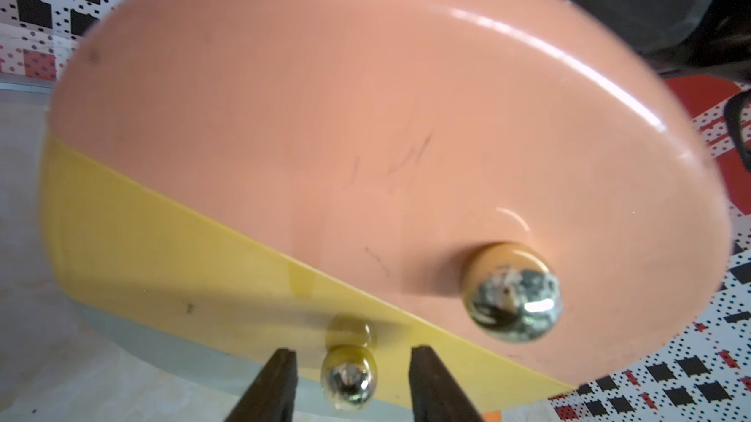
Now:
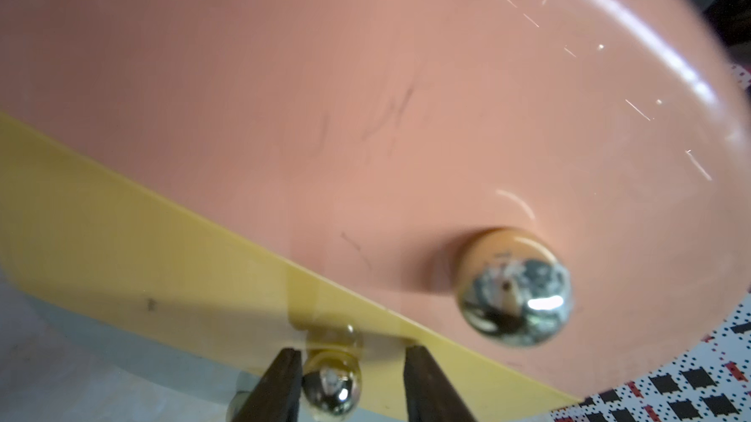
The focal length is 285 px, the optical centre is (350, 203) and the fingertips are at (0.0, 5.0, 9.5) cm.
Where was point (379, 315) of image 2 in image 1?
[393, 315]
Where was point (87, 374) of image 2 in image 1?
[119, 370]
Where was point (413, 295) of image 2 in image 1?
[425, 297]
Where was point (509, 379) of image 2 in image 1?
[509, 369]
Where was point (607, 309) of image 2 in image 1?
[593, 309]
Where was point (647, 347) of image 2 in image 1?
[634, 339]
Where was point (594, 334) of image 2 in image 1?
[582, 331]
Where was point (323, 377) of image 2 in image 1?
[343, 370]
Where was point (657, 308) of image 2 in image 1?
[635, 308]
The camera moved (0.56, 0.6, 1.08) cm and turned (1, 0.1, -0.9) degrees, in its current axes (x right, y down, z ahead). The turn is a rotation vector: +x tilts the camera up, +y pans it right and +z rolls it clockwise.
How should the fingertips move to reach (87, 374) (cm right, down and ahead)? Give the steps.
Same point in image 1: (119, 370)
Lens distortion: small
Without the rotation = (119, 370) rotated by (-1, -0.1, 0.9) degrees = (113, 373)
Parallax in x = 113 - 87 = 26 px
Pixels from centre = 113 - 350 = -237 px
Depth = (focal length × move right - pixels from centre × move ahead) / parallax = (285 × 0.56 - (-237) × 1.08) / 26 = (159.6 - (-255.96)) / 26 = 415.56 / 26 = 16.0 cm
Right of the camera ≈ -14.8 cm
Down from the camera ≈ 9.0 cm
From the fingertips = (right, down, depth) - fingertips = (-14.8, 9.0, 16.0) - (0.0, 5.0, 9.5) = (-14.8, 4.0, 6.5) cm
Between the fingers? no
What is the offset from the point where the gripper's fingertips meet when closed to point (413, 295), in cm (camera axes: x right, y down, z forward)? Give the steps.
Same point in image 1: (425, 297)
Lens distortion: small
Without the rotation = (425, 297) rotated by (-1, -0.1, 0.9) degrees = (423, 304)
Parallax in x = 423 - 413 = 10 px
Pixels from centre = 423 - 350 = 73 px
Depth = (focal length × move right - pixels from centre × move ahead) / parallax = (285 × 0.56 - 73 × 1.08) / 10 = (159.6 - 78.84) / 10 = 80.76 / 10 = 8.1 cm
Right of the camera = (x - centre x) × depth / focal length = (413 - 350) × 8.1 / 285 = 1.8 cm
Down from the camera = (y - centre y) × depth / focal length = (295 - 203) × 8.1 / 285 = 2.6 cm
From the fingertips = (right, down, depth) - fingertips = (1.8, 2.6, 8.1) - (0.0, 5.0, 9.5) = (1.8, -2.4, -1.4) cm
Between the fingers? no
